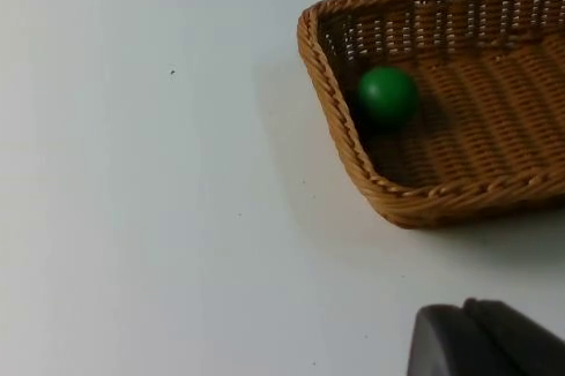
Before I pick it up, is the ball at pixel (387, 98) wider than 8 centimetres?
[1] Yes
[2] No
-> 2
how far is the basket at pixel (321, 79) from the ball at pixel (387, 98) in real life
[1] 2.5 centimetres
[2] 5.1 centimetres
-> 2
